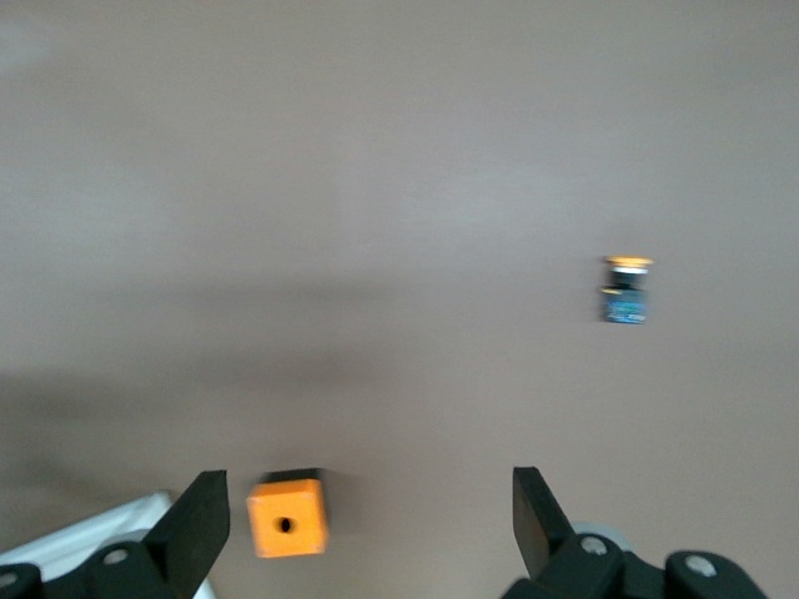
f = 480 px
Q: What is the similar orange-capped switch's position relative to the fingertips, in the tool frame?
[A] right by 11.9 cm / down by 22.1 cm / forward by 37.3 cm [B] left by 11.9 cm / up by 22.1 cm / forward by 37.3 cm [C] left by 11.9 cm / down by 22.1 cm / forward by 37.3 cm [D] right by 11.9 cm / up by 22.1 cm / forward by 37.3 cm
A: [C]
